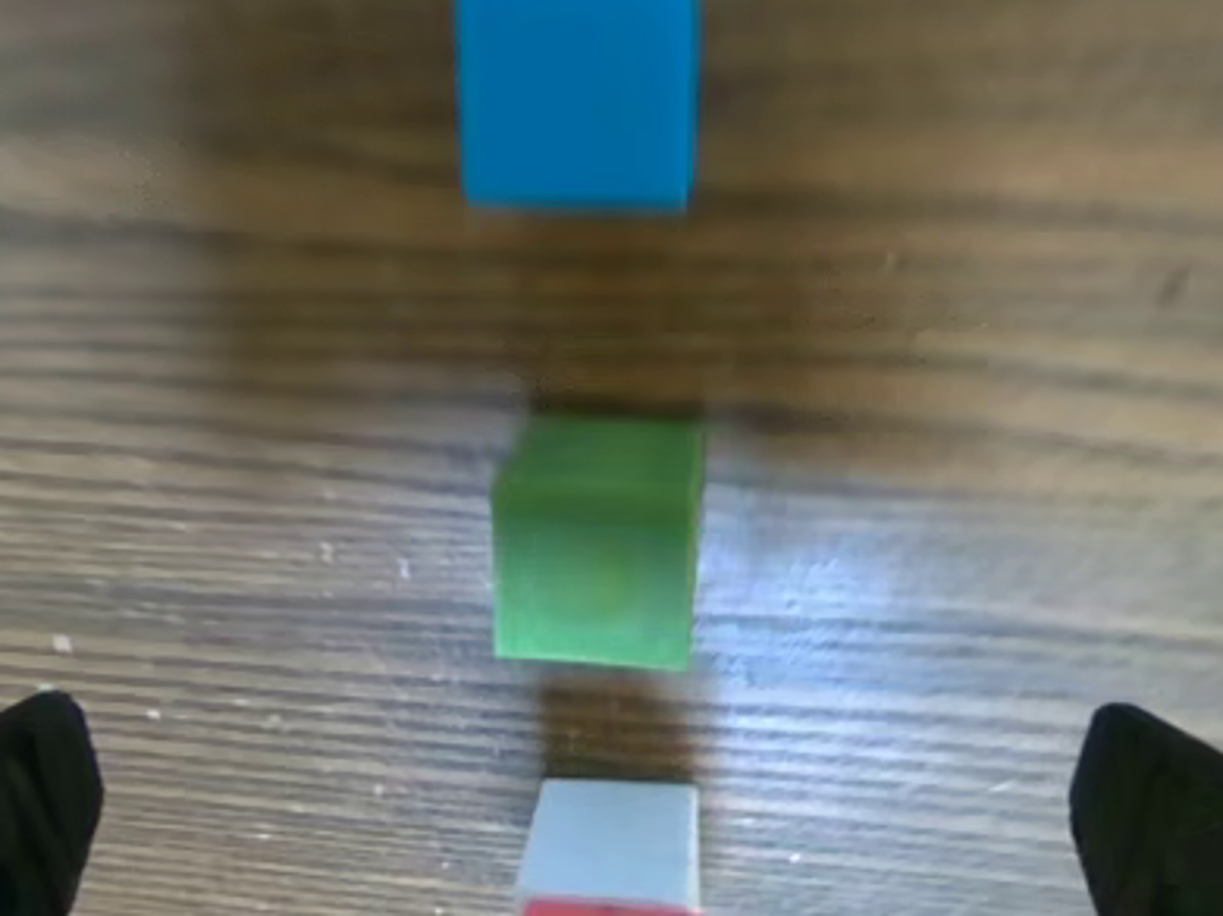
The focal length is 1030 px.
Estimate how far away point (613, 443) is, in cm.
14.2
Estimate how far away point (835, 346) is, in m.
0.145
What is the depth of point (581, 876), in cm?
15.0
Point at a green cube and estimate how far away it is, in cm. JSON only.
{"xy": [594, 544], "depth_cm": 12.8}
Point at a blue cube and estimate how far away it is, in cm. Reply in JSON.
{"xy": [578, 83], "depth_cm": 11.2}
